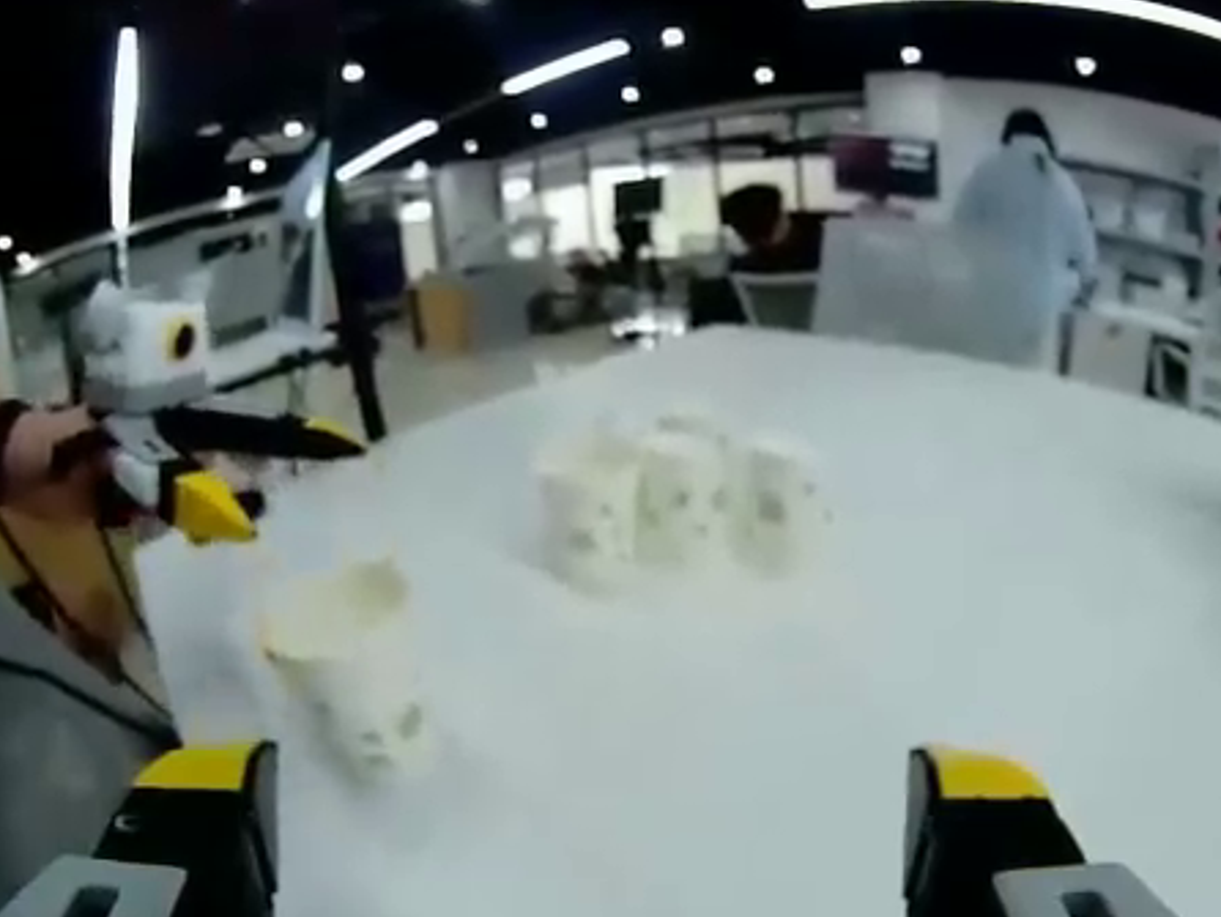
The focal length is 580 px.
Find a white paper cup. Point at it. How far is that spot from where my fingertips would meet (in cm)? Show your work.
Where the fingertips would meet: pixel (634, 734), depth ≈ 12.8 cm
White paper cup: pixel (589, 480), depth ≈ 35.9 cm
Forward = object depth − fingertip depth = 35.9 − 12.8 = 23.1 cm
Right of the fingertips ≈ -0.9 cm
Down from the fingertips ≈ -6.6 cm
Total distance = √(forward² + right² + down²) = √(23.1² + (-0.9)² + (-6.6)²) = 24.0 cm
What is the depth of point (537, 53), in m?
3.715
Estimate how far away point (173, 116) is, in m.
2.990
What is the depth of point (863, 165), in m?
2.325
